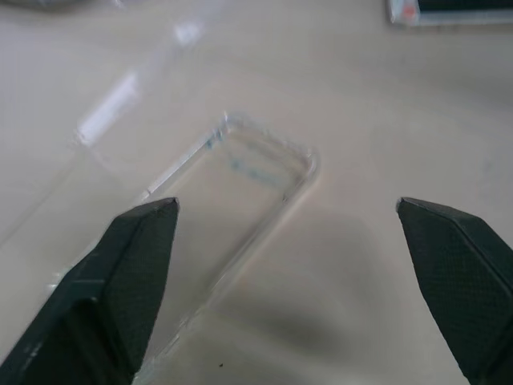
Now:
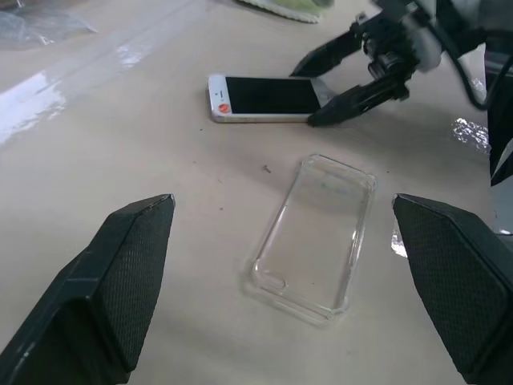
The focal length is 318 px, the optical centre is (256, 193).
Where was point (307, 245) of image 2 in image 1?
out of view
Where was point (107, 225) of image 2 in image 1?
on the gripper
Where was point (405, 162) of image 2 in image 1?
out of view
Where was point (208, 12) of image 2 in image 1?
out of view
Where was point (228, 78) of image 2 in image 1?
out of view
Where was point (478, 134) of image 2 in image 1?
out of view
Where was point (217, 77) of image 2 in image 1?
out of view
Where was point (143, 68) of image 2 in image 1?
out of view
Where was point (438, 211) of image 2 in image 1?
on the gripper
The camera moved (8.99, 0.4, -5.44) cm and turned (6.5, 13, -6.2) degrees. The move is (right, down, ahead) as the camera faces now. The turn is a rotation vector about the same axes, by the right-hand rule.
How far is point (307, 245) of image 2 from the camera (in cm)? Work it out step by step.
In image 1: out of view, so can't triangulate
Depth ≈ 20.6 cm
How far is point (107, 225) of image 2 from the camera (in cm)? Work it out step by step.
In image 1: it moves with the camera, so can't triangulate
Depth ≈ 7.2 cm
